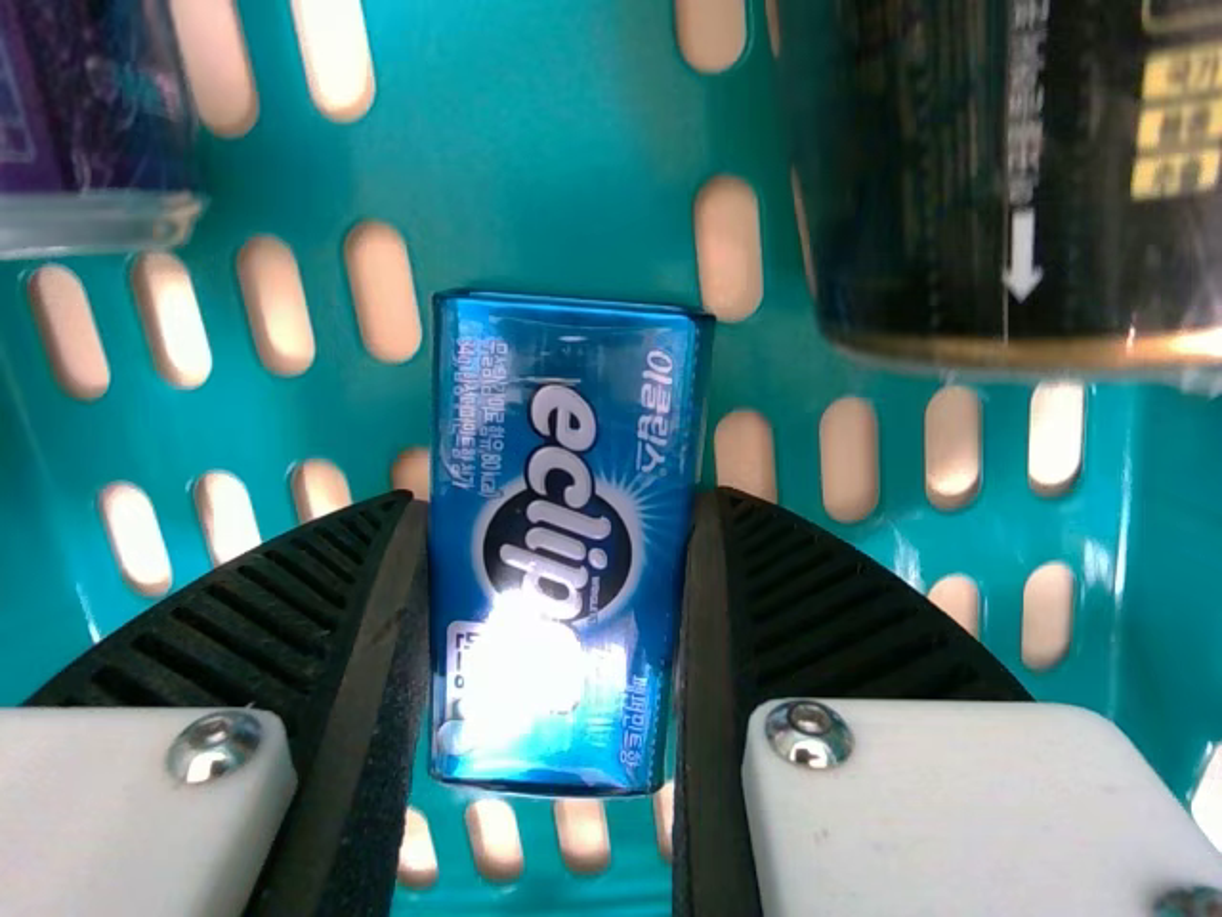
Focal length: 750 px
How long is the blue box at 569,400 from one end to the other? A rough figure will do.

approximately 8 centimeters

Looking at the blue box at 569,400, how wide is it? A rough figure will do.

approximately 4 centimeters

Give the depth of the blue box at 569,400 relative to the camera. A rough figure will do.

approximately 11 centimeters

